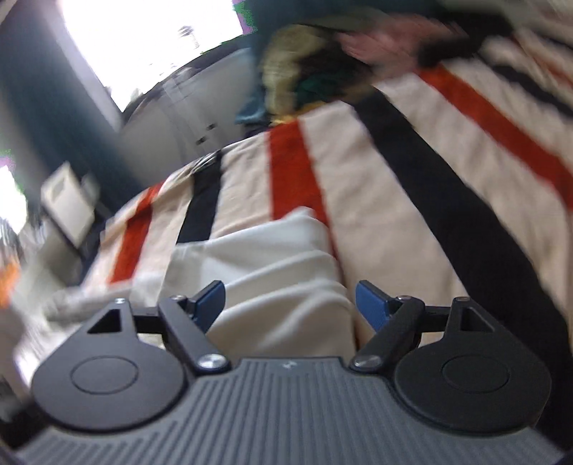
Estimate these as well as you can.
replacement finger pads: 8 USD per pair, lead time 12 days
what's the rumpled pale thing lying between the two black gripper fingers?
a piece of cloth
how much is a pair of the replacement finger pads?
A pair costs 8 USD.
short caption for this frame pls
Gripper reaching toward crumpled pale fabric
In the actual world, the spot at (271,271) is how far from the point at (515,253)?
25.3 cm.
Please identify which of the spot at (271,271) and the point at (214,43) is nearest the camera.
The spot at (271,271).
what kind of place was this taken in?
a bedroom, over a bed
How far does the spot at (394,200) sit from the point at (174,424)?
33.4 cm.
